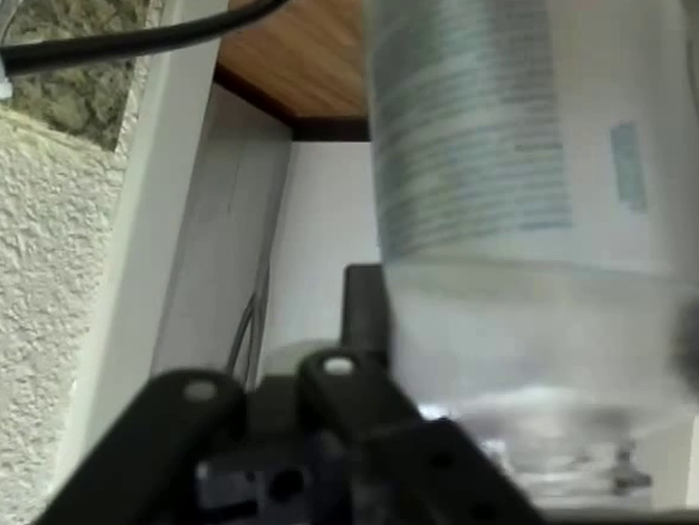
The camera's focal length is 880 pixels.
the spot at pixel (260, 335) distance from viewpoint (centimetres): 361.4
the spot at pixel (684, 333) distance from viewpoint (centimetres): 12.9
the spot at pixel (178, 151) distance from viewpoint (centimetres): 42.8
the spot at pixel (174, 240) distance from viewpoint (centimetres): 43.0
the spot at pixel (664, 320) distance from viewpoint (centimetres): 12.8
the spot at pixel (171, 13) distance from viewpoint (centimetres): 40.9
